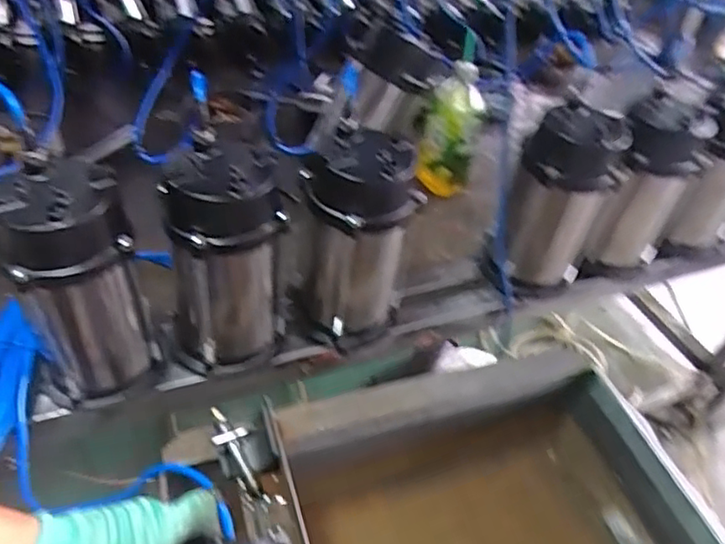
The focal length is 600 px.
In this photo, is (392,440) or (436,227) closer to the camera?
(392,440)

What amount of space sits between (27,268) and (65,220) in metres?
0.060

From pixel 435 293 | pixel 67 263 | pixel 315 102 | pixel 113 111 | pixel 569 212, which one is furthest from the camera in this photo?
pixel 113 111

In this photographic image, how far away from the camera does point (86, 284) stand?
22.06 inches

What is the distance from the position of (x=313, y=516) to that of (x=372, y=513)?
0.077 metres

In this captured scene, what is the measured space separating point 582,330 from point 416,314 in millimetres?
1113

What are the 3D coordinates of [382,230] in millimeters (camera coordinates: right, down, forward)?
(22, -45, 658)

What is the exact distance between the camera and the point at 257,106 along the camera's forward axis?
1.128 meters

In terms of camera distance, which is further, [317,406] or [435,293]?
[435,293]

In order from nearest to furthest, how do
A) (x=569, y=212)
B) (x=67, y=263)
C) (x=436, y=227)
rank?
(x=67, y=263) < (x=569, y=212) < (x=436, y=227)

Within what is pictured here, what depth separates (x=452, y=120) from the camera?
0.923 m

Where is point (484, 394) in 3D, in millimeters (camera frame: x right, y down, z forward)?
(154, 154, 760)

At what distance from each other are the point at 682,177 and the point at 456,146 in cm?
32.6

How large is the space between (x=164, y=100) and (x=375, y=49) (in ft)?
1.444

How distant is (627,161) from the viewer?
2.449 feet

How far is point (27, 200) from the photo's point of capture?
0.534 metres

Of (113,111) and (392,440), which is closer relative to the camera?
(392,440)

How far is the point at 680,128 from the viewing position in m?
0.759

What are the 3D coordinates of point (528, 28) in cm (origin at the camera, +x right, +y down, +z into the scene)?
(42.4, -62.1, 153.8)

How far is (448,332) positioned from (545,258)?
166mm

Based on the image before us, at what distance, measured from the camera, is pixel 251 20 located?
1.284 metres

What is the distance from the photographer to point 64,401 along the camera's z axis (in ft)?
2.194

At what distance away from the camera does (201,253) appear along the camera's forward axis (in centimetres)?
58.8
